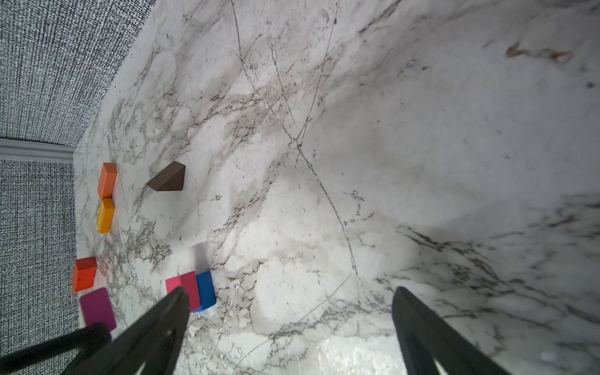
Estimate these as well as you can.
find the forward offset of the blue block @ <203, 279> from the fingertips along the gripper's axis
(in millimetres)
78mm
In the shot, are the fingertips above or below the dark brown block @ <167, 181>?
below
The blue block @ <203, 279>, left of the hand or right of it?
left
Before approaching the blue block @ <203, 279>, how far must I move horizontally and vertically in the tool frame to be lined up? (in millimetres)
83mm to the left; 82mm down
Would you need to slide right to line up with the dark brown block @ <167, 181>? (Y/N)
N
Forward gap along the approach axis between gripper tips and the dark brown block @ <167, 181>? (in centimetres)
14.3cm
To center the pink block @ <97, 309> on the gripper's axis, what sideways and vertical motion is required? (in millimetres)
139mm to the left; 58mm down
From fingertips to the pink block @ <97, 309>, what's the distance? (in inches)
6.1in
